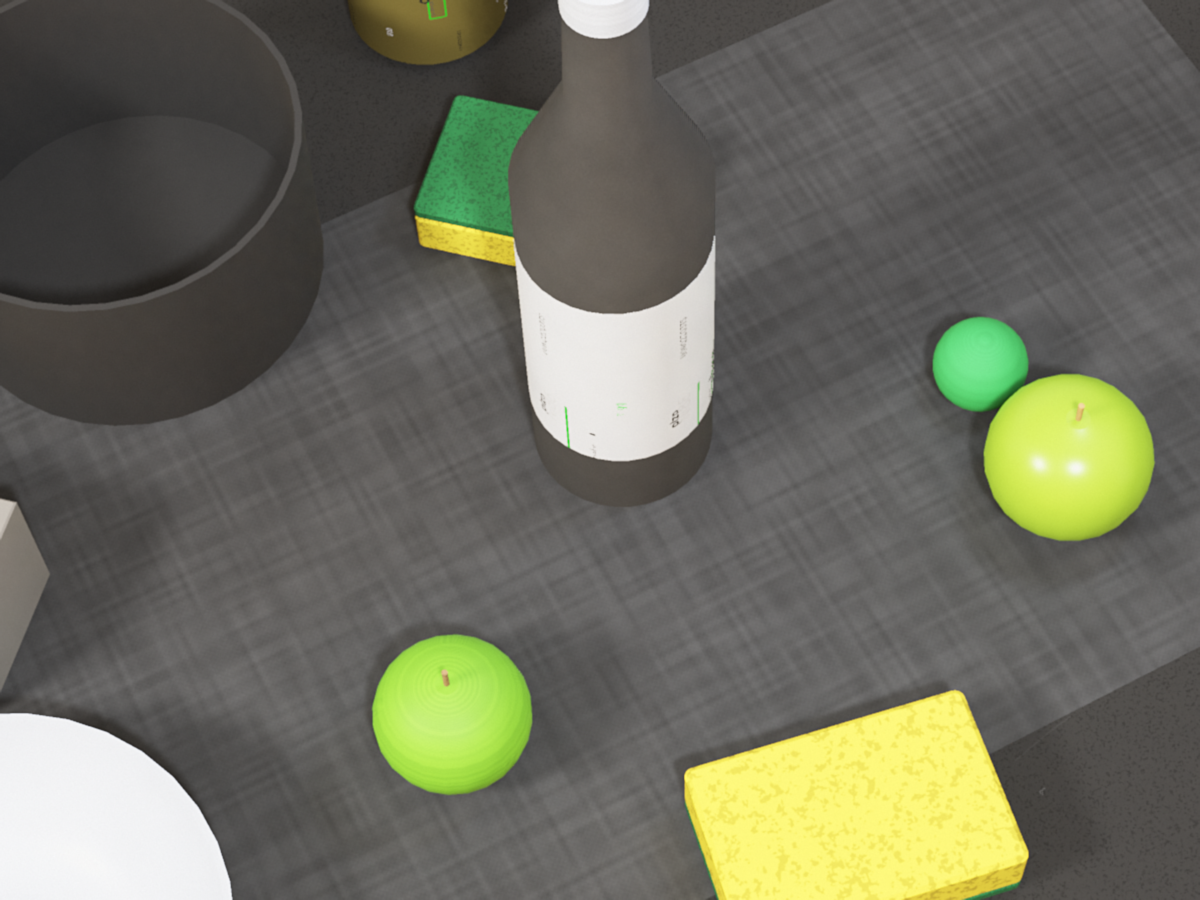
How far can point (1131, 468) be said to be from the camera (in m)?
1.05

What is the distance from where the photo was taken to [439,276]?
117.2 centimetres

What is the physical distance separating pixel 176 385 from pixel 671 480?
212 millimetres

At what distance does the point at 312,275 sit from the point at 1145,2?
41.0 centimetres

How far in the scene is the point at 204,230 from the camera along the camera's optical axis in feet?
3.88

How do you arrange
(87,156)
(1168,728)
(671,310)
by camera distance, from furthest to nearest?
(87,156)
(1168,728)
(671,310)

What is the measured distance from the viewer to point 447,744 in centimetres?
100.8

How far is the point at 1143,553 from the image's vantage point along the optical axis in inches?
43.09

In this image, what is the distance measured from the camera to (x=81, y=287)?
1170 millimetres

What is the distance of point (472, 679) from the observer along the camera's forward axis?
1014 millimetres

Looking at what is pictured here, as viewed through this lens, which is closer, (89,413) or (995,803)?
(995,803)

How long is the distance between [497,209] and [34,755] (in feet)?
1.02

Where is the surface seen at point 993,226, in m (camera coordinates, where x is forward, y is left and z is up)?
(1.177, -0.174, 0.099)

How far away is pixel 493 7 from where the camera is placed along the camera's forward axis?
1216 millimetres

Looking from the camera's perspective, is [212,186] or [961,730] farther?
[212,186]

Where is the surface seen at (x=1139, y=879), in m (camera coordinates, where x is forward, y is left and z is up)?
(1.025, -0.208, -0.166)

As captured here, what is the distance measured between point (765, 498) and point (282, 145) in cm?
27.1

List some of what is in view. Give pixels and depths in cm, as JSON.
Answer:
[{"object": "sponge", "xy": [861, 812], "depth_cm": 100.9}]
